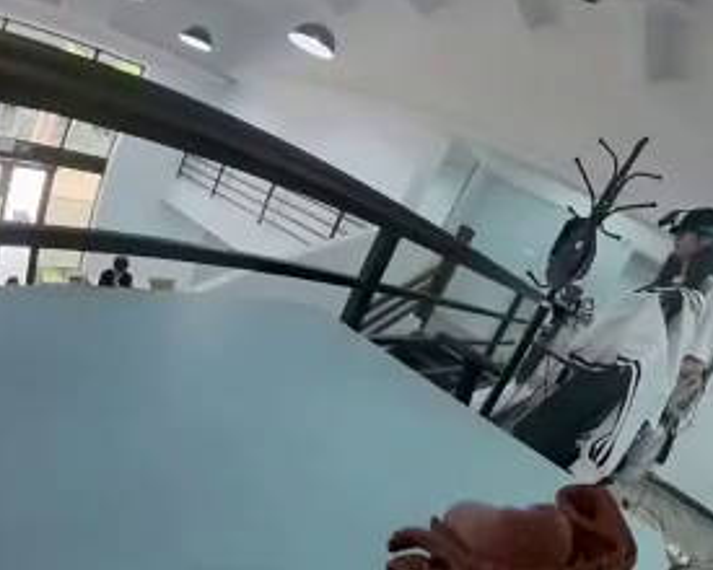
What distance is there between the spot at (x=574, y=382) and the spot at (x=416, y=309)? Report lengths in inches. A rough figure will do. Approximately 137 in
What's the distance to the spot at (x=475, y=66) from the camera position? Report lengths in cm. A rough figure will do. Approximately 467 cm
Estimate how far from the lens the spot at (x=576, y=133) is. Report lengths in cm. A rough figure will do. Approximately 384 cm
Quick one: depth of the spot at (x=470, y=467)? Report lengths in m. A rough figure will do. Approximately 0.43 m
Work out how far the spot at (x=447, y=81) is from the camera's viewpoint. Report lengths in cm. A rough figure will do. Approximately 487 cm
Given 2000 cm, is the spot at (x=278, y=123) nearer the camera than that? Yep
